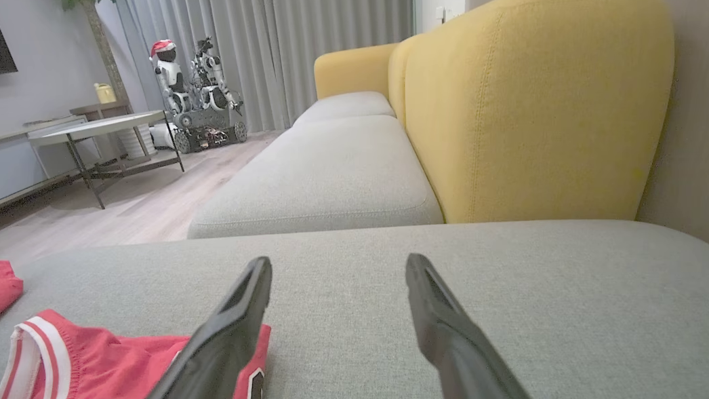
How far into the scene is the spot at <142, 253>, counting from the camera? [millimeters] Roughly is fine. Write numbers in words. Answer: Five hundred six millimetres.
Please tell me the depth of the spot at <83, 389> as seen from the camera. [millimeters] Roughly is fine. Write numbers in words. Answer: Two hundred ten millimetres.
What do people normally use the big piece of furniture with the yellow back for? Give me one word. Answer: Sitting
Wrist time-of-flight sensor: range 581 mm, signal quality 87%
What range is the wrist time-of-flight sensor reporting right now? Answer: The wrist time-of-flight sensor is reporting a range of 581 mm.
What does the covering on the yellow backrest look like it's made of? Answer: Woven fabric
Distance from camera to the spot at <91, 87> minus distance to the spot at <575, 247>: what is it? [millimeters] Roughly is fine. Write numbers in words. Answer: Two thousand five hundred sixty-one millimetres.
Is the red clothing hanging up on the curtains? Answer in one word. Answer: No
